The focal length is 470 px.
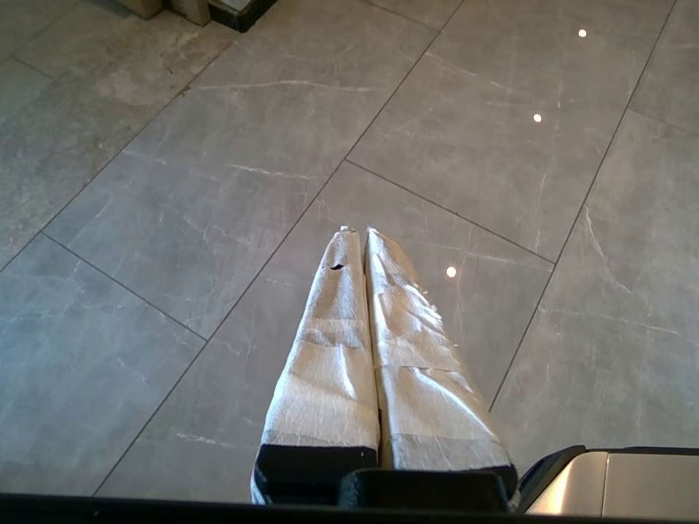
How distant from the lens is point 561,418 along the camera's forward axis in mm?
698

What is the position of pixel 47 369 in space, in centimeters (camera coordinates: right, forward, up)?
(-46.0, 68.2, -16.4)

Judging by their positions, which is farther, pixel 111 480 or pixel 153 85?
pixel 153 85

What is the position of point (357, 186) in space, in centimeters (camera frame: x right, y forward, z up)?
(1.1, 86.3, 13.6)

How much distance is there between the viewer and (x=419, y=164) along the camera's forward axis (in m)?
0.89

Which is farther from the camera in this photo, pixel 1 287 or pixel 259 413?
pixel 1 287

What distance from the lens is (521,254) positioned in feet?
2.69

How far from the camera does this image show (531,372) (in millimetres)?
726

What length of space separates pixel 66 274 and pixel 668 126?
1.15 meters

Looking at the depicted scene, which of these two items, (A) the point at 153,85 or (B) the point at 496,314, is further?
(A) the point at 153,85

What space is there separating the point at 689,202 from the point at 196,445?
3.049 feet

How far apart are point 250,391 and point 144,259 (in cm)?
29.2

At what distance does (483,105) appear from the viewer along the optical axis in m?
0.97

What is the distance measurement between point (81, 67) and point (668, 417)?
4.066 ft

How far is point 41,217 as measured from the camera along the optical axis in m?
0.80

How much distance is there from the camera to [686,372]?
2.429 feet

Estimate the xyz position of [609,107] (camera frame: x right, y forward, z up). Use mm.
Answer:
(514, 982, 308)

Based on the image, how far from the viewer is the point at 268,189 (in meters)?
0.85

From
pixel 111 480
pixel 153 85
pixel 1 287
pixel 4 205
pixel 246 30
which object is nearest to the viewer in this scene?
pixel 111 480

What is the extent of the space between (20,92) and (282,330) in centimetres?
75.7

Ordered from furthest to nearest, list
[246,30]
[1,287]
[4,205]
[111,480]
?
[246,30] → [4,205] → [1,287] → [111,480]

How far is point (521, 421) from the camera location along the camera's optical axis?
2.270 feet

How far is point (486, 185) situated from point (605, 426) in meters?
0.43
